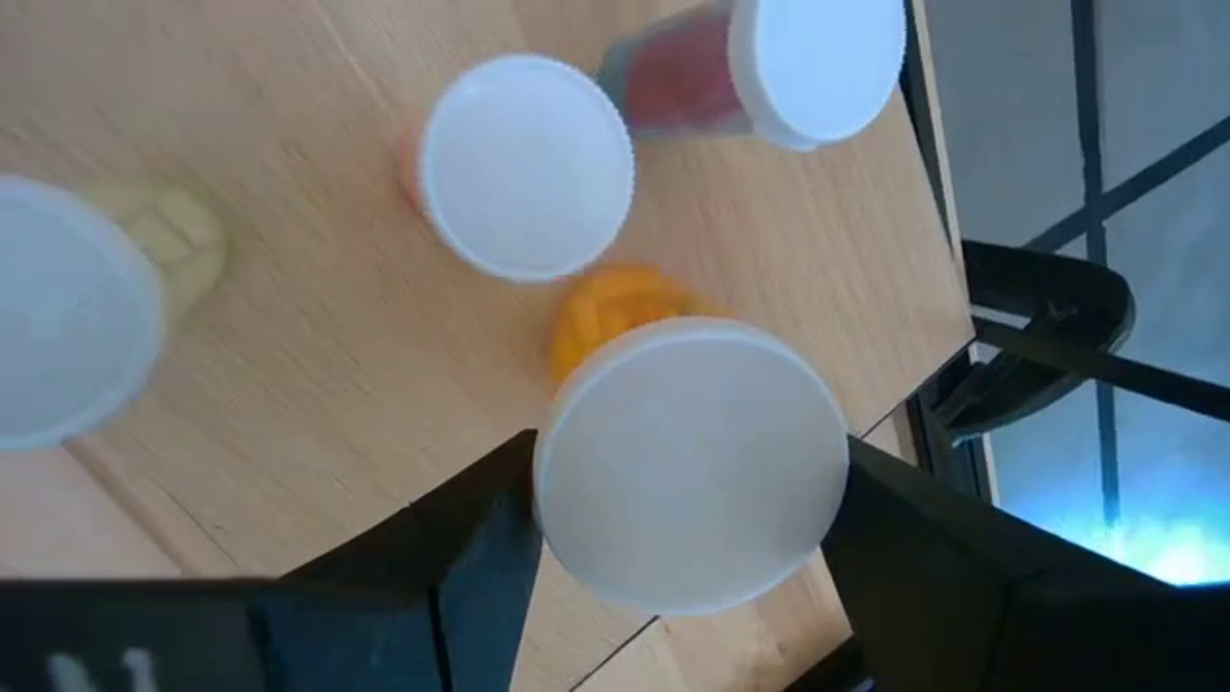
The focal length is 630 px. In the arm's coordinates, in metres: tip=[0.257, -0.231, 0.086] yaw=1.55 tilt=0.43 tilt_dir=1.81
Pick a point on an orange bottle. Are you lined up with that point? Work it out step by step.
Orange bottle: pixel (685, 471)
Spot straight below the gripper: (680, 454)
Error right in the image: about -0.010 m
Error up in the image: about 0.007 m (as if seen from straight overhead; perspective puts the point's pixel below the landing spot)
Image right, in the arm's axes = (cos(yaw), sin(yaw)) = (cos(1.55), sin(1.55)) = (0.021, 1.000)
Image up, in the arm's axes = (-sin(yaw), cos(yaw)) = (-1.000, 0.021)
Move = error right * image right + error up * image up = -0.010 * (0.021, 1.000) + 0.007 * (-1.000, 0.021) = (-0.007, -0.010) m
Goal = tip + move = (0.257, -0.231) + (-0.007, -0.010) = (0.250, -0.241) m
Length of the move = sqrt((-0.007)^2 + (-0.010)^2) = 0.012 m
Lined up (within 0.02 m)? 0.012 < 0.02, so yes
